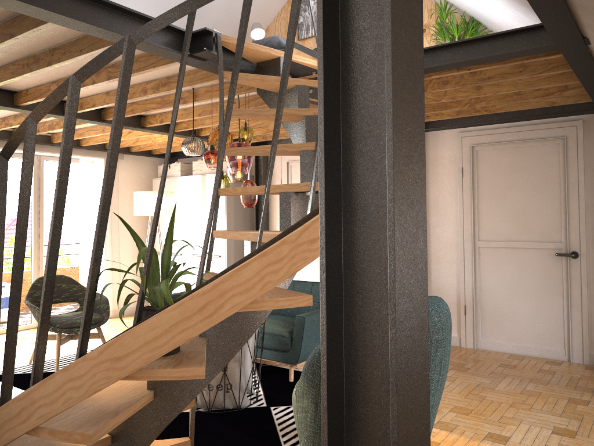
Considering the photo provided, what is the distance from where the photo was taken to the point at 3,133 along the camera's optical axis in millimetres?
6074

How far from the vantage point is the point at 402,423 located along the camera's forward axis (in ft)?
2.60

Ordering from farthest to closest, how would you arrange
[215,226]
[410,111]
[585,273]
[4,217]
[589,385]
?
[585,273] → [589,385] → [215,226] → [4,217] → [410,111]

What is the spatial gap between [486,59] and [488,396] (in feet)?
8.34

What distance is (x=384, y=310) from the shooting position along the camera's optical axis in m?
0.85

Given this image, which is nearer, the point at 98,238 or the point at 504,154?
the point at 98,238

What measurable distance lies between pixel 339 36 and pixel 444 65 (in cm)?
259

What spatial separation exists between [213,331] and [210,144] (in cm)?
225

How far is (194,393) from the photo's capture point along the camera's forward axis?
224 cm

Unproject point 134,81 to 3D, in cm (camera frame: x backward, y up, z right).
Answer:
(-410, 95, -129)

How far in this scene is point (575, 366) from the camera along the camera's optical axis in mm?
4750

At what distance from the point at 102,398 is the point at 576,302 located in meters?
4.41

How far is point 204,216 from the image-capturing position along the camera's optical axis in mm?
7036

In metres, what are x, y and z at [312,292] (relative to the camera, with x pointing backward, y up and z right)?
(-4.92, -0.88, 0.15)

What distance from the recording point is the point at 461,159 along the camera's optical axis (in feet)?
18.2

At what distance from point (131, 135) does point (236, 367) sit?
3.56 meters

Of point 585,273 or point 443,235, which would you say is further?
point 443,235

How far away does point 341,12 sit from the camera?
915 mm

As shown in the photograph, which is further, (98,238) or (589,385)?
(589,385)

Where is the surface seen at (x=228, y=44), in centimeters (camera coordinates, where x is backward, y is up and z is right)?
(-307, 93, -41)

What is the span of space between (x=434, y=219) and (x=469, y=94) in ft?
6.08

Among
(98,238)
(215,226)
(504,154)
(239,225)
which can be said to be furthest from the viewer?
(239,225)

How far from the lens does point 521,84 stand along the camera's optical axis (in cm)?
400
